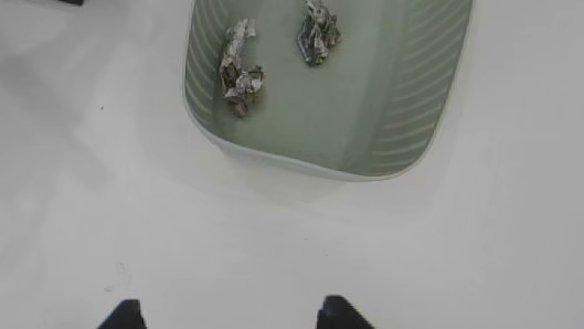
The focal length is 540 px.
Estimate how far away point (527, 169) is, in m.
0.398
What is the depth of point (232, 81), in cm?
37.7
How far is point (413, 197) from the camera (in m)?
0.396
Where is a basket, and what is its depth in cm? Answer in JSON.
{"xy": [429, 101], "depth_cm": 33.3}
